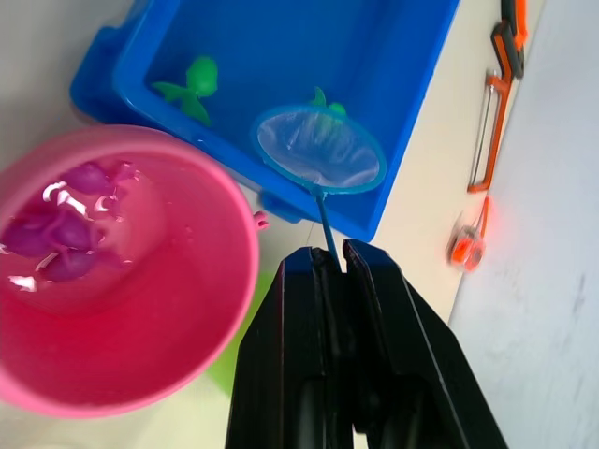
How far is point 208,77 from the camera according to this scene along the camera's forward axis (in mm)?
205

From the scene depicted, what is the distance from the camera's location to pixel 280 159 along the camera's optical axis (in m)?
0.188

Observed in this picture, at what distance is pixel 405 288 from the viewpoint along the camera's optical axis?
0.068m

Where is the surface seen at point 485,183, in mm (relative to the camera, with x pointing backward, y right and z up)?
(-575, 294, 61)

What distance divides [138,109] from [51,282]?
0.102m

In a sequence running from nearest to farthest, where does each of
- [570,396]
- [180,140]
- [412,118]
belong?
[180,140]
[412,118]
[570,396]

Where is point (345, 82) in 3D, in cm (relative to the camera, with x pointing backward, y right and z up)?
(-30.6, 3.9, 11.8)

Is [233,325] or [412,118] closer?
[233,325]

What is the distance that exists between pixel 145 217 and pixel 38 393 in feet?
0.344

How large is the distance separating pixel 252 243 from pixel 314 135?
6.8cm

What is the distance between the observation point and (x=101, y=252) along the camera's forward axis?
7.80 inches

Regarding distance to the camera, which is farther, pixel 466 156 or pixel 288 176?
pixel 466 156

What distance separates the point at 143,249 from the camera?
0.694 ft

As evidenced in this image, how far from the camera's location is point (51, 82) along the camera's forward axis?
0.590 feet

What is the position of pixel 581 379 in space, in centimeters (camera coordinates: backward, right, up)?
(-50.9, 39.9, -22.2)

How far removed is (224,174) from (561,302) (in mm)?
592

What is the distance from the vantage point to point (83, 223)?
189 millimetres

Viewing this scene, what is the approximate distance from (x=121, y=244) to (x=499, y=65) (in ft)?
1.981

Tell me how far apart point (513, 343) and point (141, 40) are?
2.121 feet

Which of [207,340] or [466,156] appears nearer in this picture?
[207,340]

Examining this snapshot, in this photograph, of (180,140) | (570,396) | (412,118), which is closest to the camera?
(180,140)

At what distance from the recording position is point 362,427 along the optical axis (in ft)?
0.204

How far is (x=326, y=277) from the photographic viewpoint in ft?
0.246
